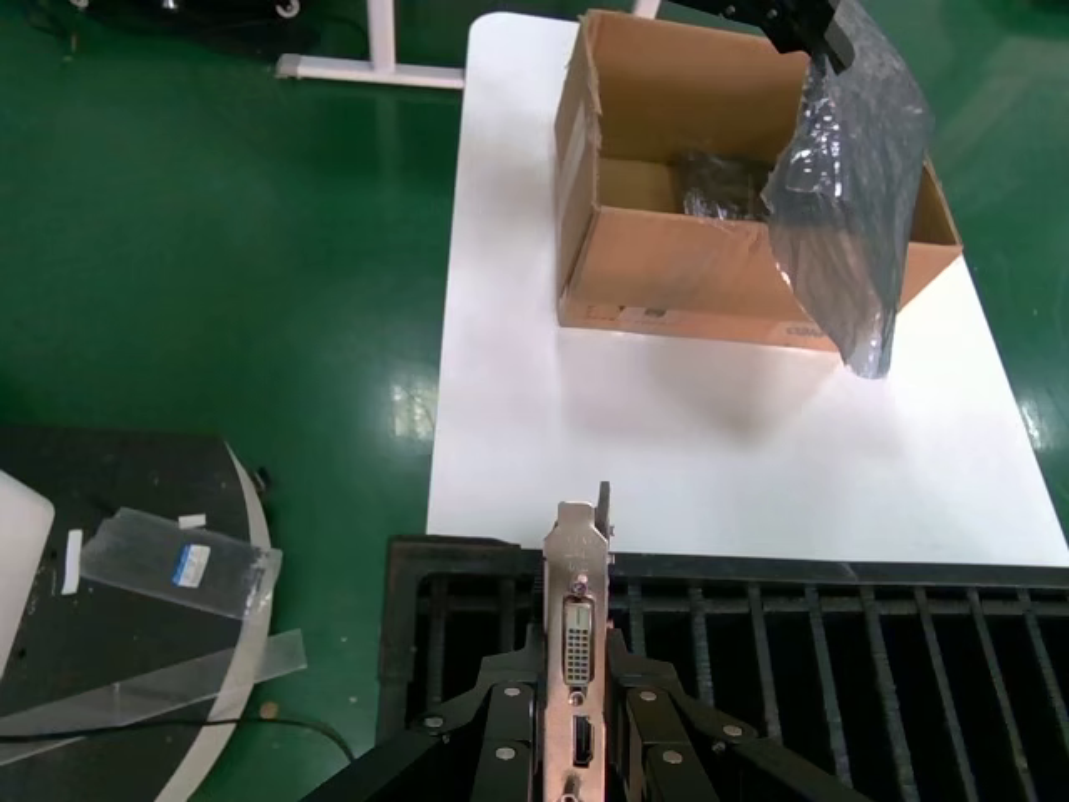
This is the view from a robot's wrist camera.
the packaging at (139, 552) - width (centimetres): 10
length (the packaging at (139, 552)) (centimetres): 25
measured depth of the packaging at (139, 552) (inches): 35
